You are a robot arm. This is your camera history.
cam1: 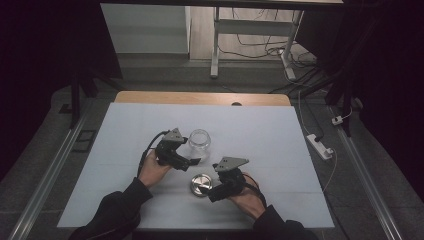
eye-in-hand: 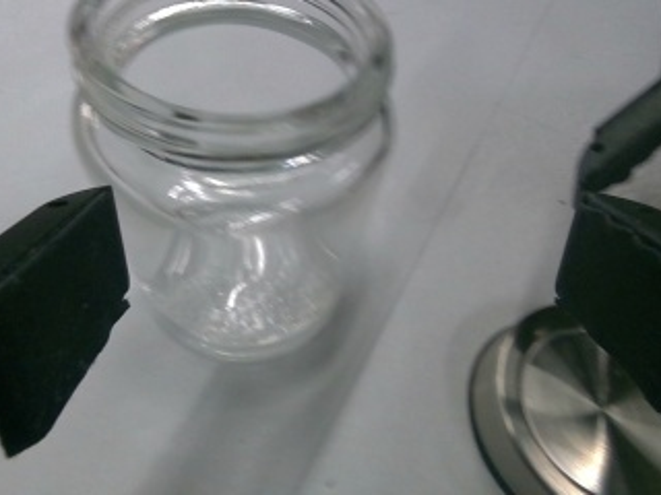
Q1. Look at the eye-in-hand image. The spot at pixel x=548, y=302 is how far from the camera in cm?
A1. 18.3 cm.

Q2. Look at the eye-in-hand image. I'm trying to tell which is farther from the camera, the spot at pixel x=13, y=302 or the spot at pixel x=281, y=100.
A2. The spot at pixel x=281, y=100.

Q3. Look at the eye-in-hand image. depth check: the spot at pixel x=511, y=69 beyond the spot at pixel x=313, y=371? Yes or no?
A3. Yes.

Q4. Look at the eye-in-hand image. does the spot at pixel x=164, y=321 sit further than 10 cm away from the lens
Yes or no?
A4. Yes.

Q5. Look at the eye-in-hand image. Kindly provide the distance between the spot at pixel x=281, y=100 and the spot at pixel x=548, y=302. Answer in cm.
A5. 15.7 cm.

